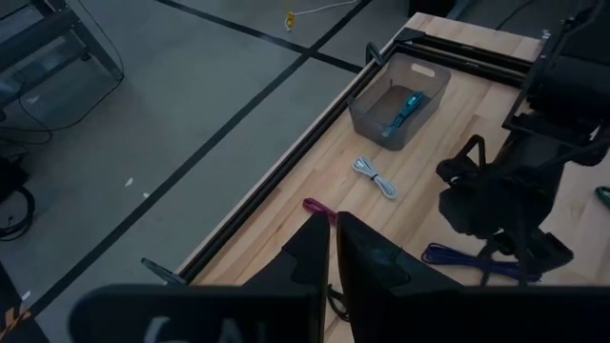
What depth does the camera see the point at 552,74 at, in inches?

Its depth is about 10.9 inches.

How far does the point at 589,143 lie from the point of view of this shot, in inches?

About 10.9 inches from the camera.

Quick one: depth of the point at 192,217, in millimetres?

Roughly 1655 millimetres from the viewpoint.

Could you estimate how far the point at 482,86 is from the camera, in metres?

Looks like 0.703 metres.

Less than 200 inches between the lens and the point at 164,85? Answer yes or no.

yes

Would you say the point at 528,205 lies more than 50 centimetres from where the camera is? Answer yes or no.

no

